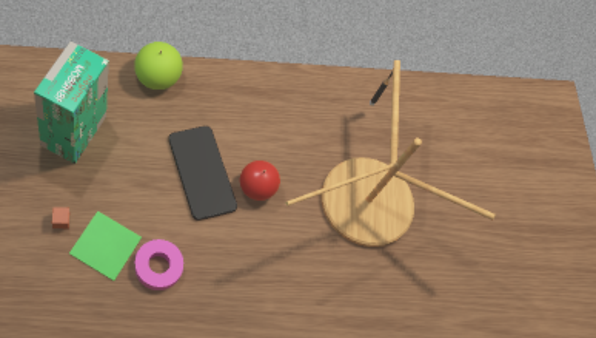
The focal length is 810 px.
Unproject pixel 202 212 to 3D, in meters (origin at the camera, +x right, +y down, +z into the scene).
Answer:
(-0.143, 0.065, 1.214)

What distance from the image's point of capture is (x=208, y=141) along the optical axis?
49.75 inches

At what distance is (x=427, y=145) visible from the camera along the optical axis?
4.464ft

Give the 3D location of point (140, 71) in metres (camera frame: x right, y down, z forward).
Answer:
(-0.243, -0.151, 1.238)

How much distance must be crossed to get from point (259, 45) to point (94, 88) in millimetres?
1268

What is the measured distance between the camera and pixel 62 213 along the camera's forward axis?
1144 mm

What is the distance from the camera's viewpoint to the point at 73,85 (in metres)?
1.067

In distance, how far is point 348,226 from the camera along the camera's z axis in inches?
49.40

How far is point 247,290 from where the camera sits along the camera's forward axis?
1.190 m

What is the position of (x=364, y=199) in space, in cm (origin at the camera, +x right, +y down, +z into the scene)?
(10.0, 4.7, 127.9)

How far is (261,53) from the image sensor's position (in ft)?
7.610

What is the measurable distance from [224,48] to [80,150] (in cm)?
115.4

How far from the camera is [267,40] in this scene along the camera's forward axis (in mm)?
2341

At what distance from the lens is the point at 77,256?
1146 millimetres
